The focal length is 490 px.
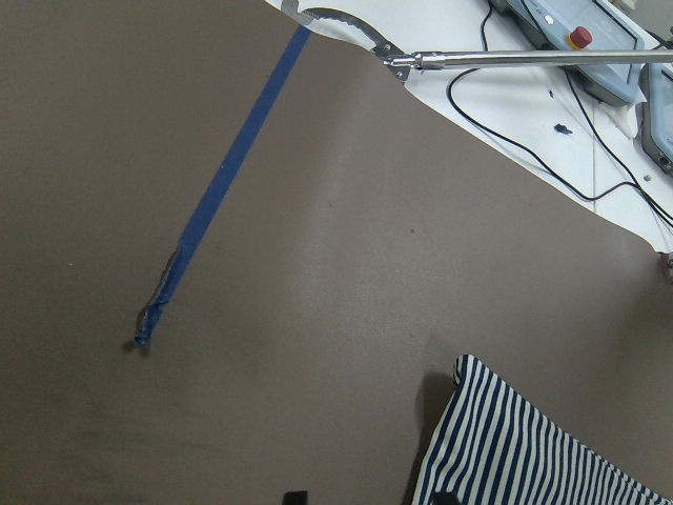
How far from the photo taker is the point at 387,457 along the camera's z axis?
0.25m

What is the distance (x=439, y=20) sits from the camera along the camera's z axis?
626mm

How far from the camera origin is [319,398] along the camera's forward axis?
0.25 metres

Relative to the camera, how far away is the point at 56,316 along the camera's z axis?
0.21m

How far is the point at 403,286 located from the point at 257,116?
13.8cm

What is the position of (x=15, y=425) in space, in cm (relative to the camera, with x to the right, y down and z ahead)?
(-12.5, 6.6, 19.0)

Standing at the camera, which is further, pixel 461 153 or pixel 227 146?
pixel 461 153

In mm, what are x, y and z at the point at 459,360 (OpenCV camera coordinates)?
(72, 62, 290)

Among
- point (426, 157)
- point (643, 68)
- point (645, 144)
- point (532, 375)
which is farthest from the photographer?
point (643, 68)

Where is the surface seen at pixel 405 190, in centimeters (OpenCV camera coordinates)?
(4.6, -4.4, 33.2)

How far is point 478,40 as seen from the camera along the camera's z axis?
64.9 centimetres

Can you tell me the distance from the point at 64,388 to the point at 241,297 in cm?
8.7

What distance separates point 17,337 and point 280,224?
136 mm

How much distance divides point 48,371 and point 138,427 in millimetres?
43

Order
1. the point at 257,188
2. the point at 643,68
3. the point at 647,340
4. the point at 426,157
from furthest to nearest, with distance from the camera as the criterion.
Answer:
1. the point at 643,68
2. the point at 647,340
3. the point at 426,157
4. the point at 257,188

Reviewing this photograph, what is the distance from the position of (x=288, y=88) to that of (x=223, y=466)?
229mm

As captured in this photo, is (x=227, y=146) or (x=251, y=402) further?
(x=227, y=146)

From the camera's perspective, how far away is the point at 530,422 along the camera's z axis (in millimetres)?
291

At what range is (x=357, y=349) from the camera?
0.27m

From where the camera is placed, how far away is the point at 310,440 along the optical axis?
238 millimetres

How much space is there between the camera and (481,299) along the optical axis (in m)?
0.32

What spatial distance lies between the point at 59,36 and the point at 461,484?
1.068ft

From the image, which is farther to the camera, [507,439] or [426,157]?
[426,157]
